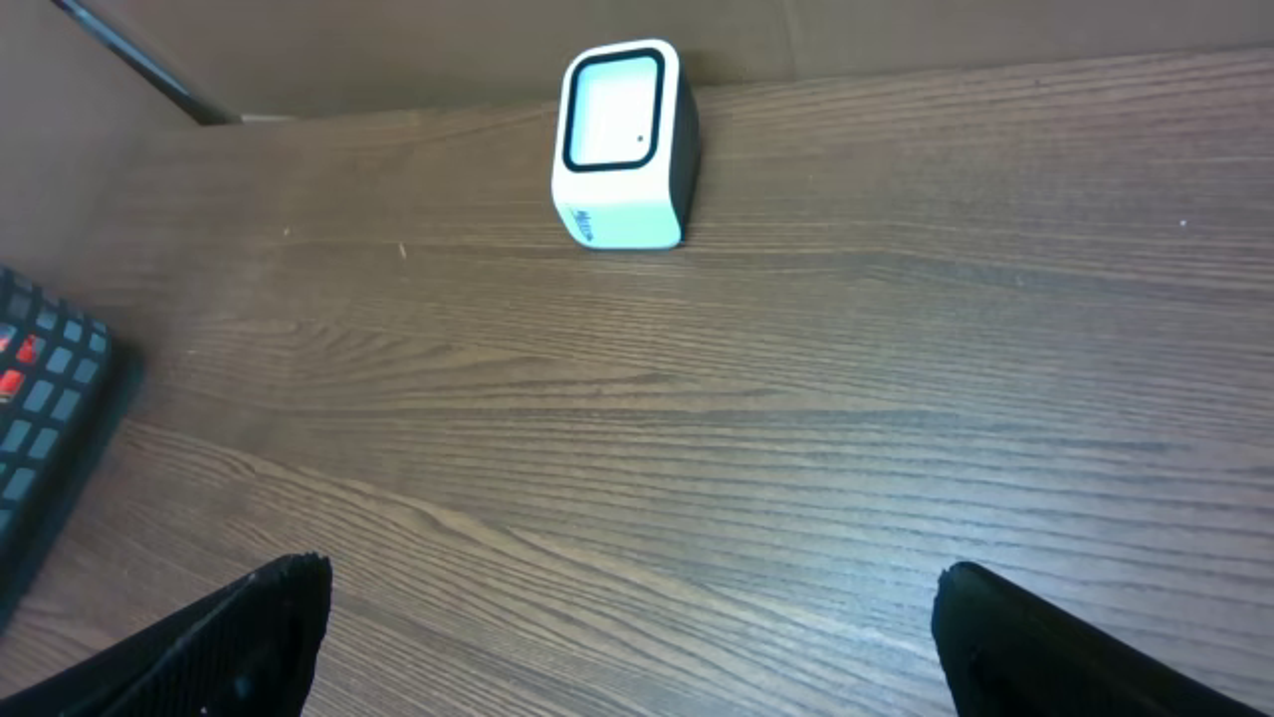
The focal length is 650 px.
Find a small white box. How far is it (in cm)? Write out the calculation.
Location: (626, 158)
Edges: (625, 42), (625, 247)
Size in pixels = 247 - 42 = 205 px
Physical size ≈ 13.9 cm
Distance = focal length · physical size / size in pixels = 650 · 13.9 / 205 = 44.1 cm
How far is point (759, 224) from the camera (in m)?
0.453
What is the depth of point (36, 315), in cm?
55.6
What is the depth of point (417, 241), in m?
0.580
